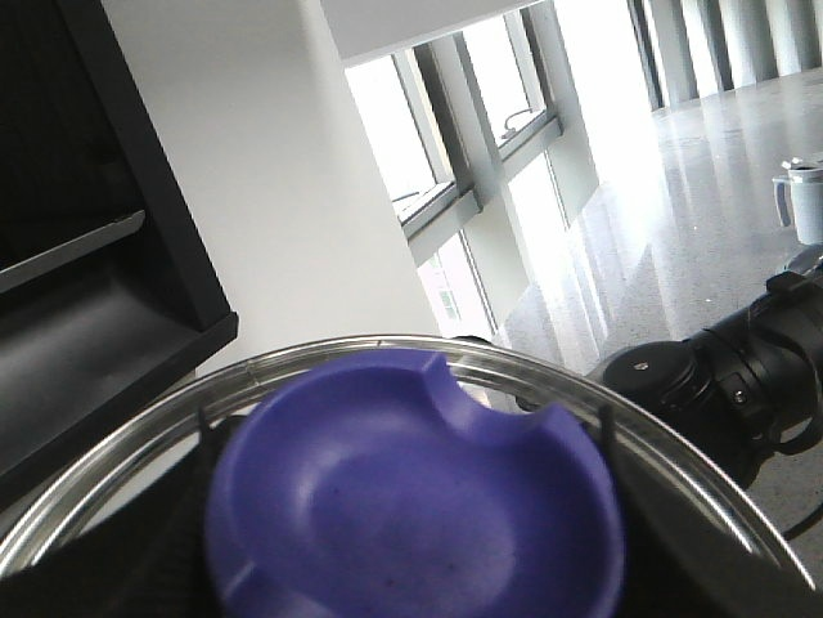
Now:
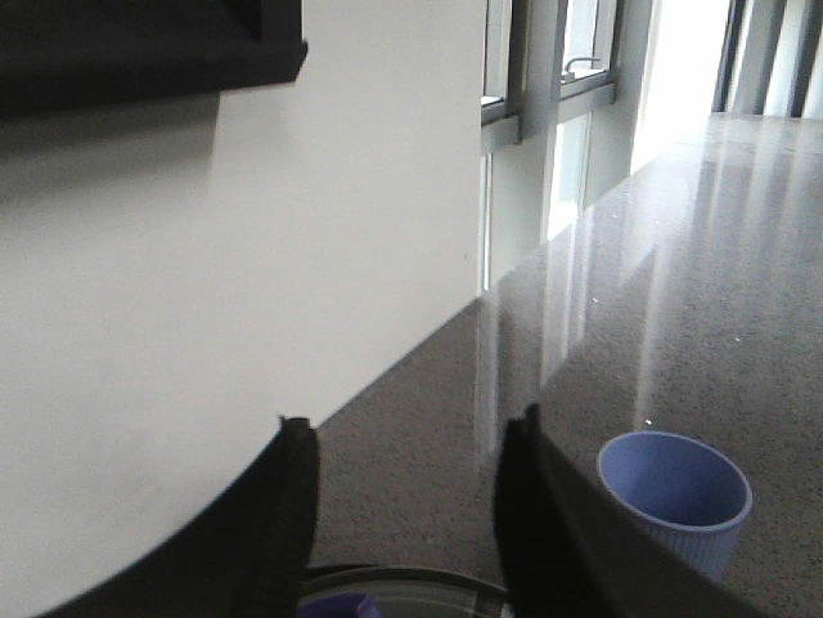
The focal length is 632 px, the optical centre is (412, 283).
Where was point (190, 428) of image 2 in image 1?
hidden
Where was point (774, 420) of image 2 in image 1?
hidden
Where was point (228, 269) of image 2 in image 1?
hidden
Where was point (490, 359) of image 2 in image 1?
hidden
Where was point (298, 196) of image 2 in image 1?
hidden
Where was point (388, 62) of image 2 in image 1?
[313, 261]
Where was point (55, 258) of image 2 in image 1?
hidden
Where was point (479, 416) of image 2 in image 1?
hidden
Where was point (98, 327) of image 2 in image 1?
hidden
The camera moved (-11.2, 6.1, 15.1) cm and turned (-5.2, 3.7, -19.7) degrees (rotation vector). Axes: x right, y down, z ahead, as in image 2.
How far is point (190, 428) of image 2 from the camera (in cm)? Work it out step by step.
Match in image 1: hidden, so can't triangulate
Depth by eye ≈ 44.1 cm
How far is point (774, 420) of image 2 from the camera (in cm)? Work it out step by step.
Match in image 1: hidden, so can't triangulate
Depth by eye ≈ 59.5 cm
